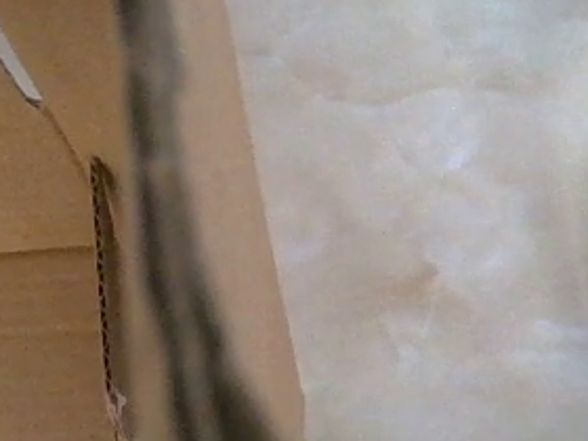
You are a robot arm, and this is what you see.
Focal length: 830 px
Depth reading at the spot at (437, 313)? 18.0 cm
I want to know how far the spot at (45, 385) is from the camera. 17.8 cm
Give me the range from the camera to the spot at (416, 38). 20.9 cm
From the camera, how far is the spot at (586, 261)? 18.2 cm
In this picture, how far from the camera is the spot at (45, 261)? 18.9 cm
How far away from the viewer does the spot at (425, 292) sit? 18.2 cm
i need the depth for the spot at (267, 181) 19.7 cm
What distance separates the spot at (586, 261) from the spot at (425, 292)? 3.5 cm
